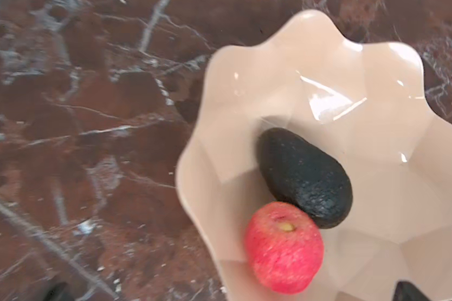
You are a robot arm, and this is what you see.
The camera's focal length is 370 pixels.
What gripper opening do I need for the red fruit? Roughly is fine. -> 55mm
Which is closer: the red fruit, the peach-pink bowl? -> the red fruit
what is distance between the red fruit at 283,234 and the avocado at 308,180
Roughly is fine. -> 50mm
